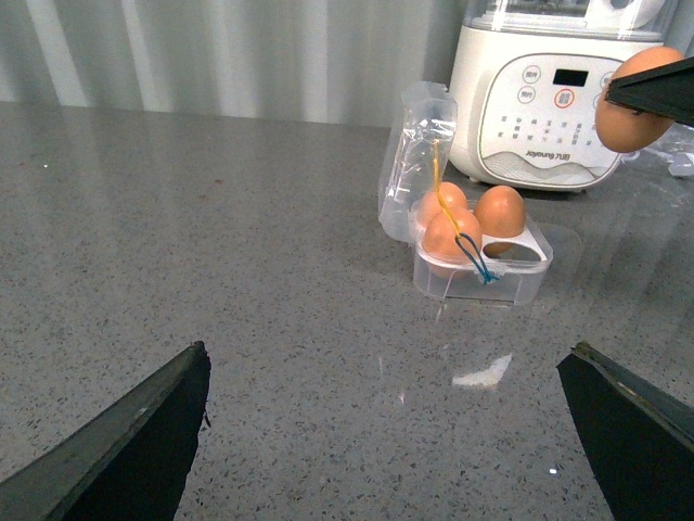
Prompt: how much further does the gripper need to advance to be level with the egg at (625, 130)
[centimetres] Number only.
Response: 16.3

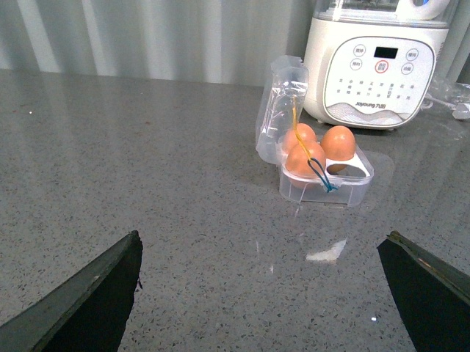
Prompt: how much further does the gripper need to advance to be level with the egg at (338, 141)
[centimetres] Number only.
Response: 23.9

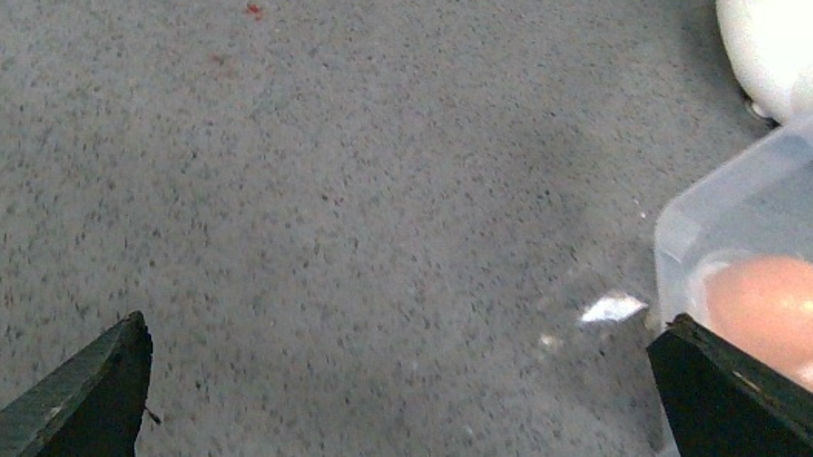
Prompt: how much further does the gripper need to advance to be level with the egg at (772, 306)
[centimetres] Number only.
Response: 8.5

